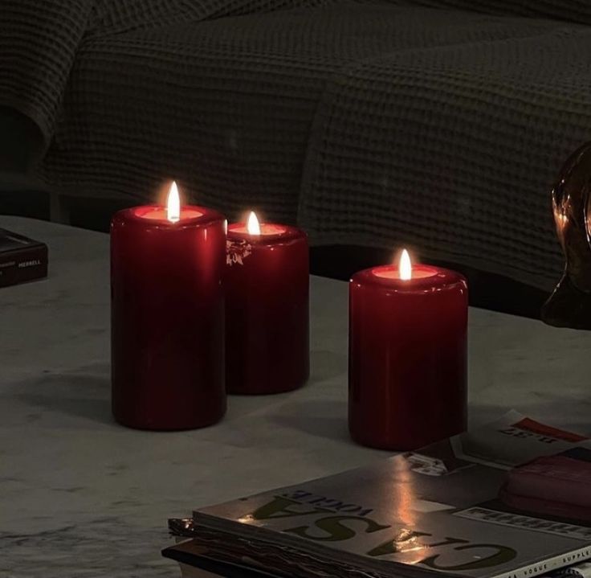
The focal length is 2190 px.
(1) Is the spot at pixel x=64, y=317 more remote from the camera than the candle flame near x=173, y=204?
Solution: yes
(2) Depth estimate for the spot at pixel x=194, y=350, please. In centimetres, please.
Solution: 130.2 centimetres, roughly.
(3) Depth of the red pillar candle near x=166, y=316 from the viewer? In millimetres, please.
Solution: The depth is 1296 millimetres.
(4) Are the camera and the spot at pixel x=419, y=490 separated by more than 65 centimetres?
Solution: yes
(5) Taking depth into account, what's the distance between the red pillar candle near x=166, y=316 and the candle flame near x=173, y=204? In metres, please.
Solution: Close to 0.074 metres.
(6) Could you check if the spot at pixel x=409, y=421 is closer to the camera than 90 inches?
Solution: yes
